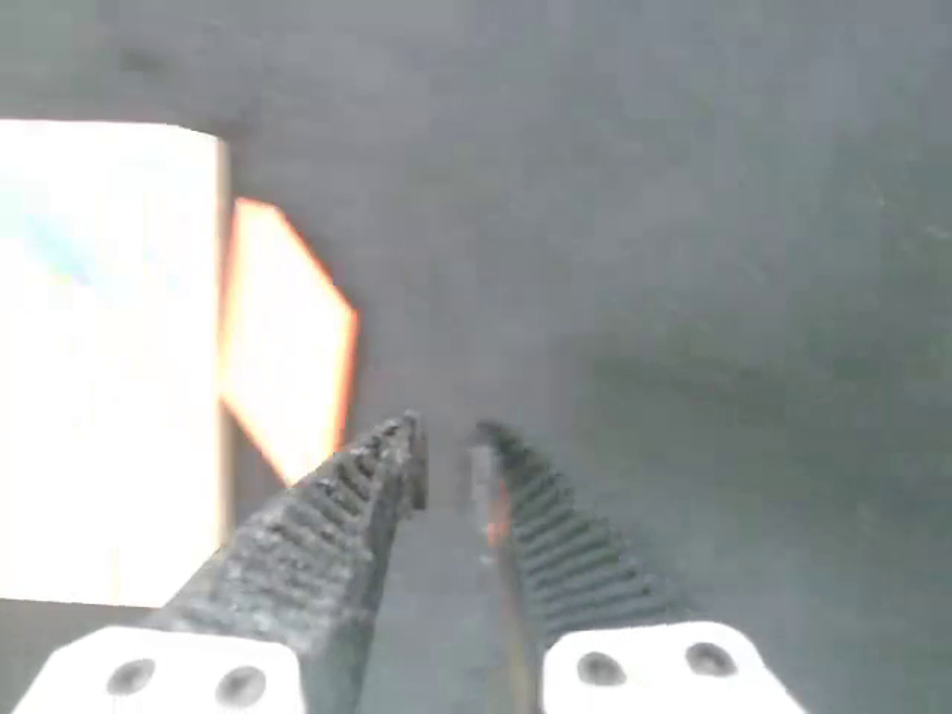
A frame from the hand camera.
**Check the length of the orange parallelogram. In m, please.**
0.064m

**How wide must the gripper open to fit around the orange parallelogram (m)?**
0.035m

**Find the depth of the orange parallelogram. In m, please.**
0.179m

